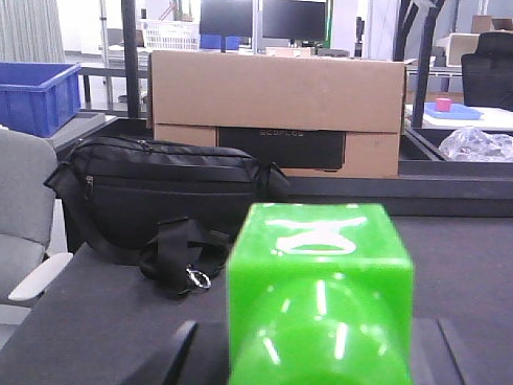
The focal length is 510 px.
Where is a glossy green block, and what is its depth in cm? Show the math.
Position in the image: (320, 281)
Endpoints: (229, 342), (410, 342)
Size in pixels = 410 - 229 = 181 px
Actual size: about 2.9 cm
Depth = focal length * actual size / size in pixels = 510 * 2.9 / 181 = 8.2 cm
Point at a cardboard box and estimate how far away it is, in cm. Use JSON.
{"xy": [278, 106], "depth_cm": 92.2}
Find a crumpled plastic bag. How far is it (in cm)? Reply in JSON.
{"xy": [482, 142], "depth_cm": 169.8}
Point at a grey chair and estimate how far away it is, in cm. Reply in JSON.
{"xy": [16, 220], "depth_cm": 111.9}
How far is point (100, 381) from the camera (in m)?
0.523
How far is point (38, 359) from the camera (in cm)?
55.3
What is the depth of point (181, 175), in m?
0.788
